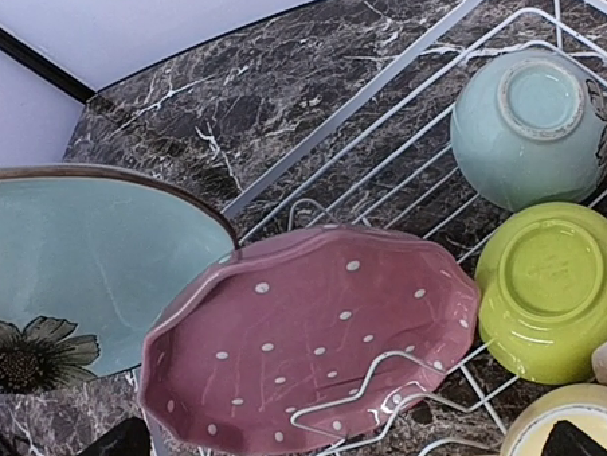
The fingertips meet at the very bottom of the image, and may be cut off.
fingers -> the pale mint bowl seen at (529, 119): lateral, vertical, depth? No need to be exact.
105 millimeters right, 33 millimeters up and 188 millimeters forward
Sideways distance, fingertips to the lime-green bowl seen at (560, 279)? No need to be exact.
113 millimeters right
If you want to line up with the maroon-pink dotted plate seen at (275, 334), is it a left or a right move?
left
how far ahead along the gripper direction is the lime-green bowl seen at (560, 279)
No need to be exact.
128 millimeters
